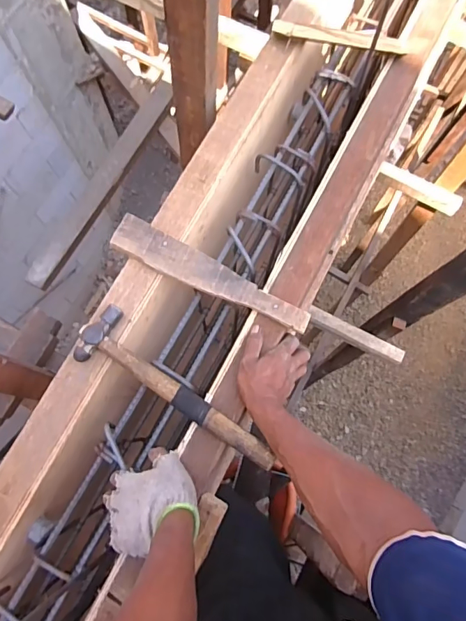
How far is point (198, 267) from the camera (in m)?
0.672
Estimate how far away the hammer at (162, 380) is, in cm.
62.6
